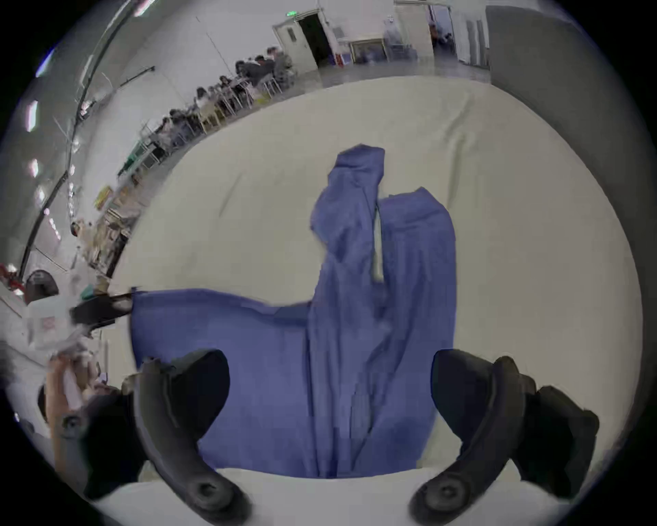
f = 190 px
Depth to the spot at pixel (194, 116), please. [centimeters]
Answer:
340
Depth to the spot at pixel (227, 190), please. [centimeters]
Answer:
45
Depth to the spot at pixel (184, 189), please. [centimeters]
Answer:
61
Depth to the spot at pixel (188, 140), please. [centimeters]
Answer:
414
Depth to the spot at pixel (259, 131), please. [centimeters]
Answer:
62
Depth to the spot at pixel (315, 135), please. [centimeters]
Answer:
45
Are the camera and the spot at pixel (186, 171) separated by more than 200 centimetres? Reply YES or NO.
Answer:
NO
